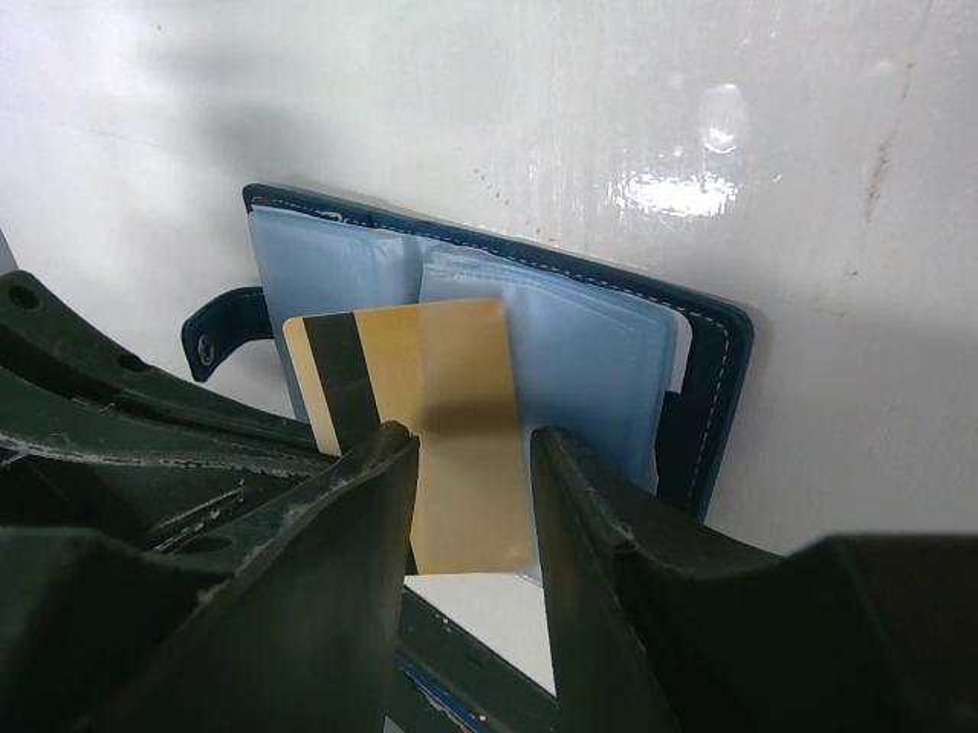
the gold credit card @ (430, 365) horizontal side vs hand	left
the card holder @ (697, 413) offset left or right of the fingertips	4.4 centimetres to the right
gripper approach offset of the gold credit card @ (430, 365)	1.2 centimetres
